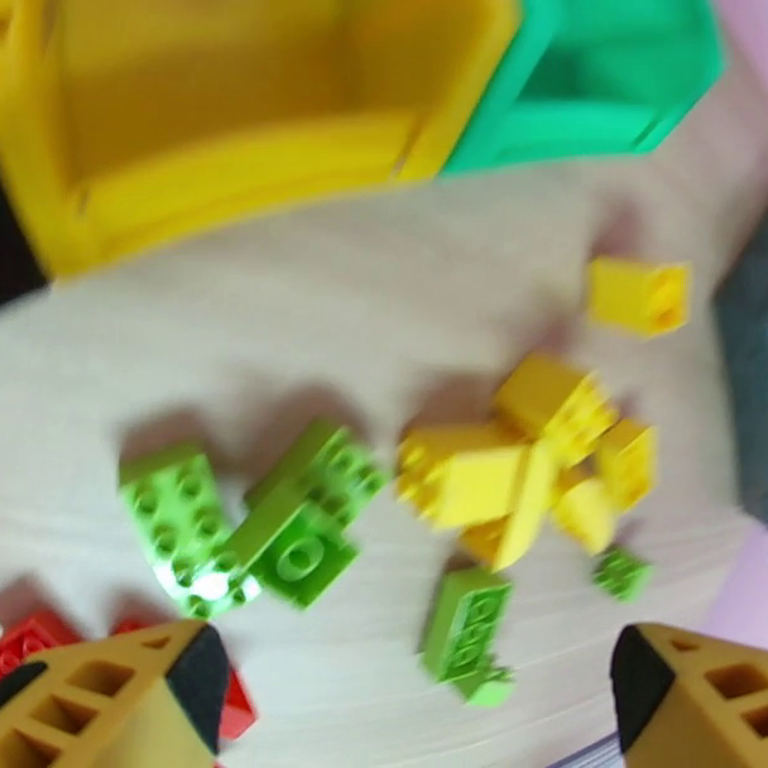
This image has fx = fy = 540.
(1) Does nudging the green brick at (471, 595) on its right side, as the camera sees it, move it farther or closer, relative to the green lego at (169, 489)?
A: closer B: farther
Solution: A
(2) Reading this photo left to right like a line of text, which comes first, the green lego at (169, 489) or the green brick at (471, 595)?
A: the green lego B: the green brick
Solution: A
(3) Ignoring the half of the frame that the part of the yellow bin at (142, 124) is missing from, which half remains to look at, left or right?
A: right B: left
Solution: B
